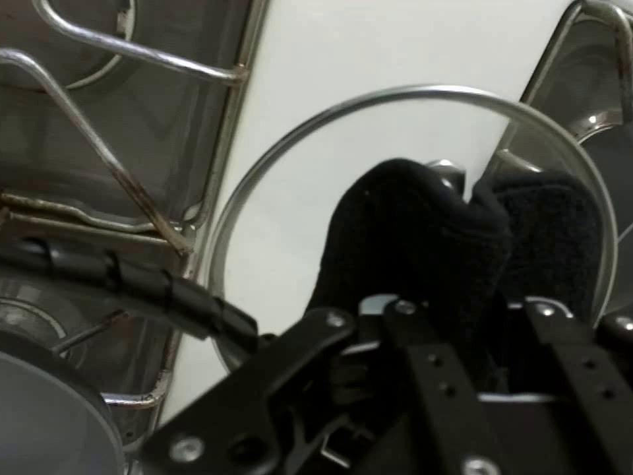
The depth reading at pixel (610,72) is 31.8 cm.
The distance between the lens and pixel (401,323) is 12.0 cm.
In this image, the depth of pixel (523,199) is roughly 14.4 cm.
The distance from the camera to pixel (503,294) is 13.5 cm.
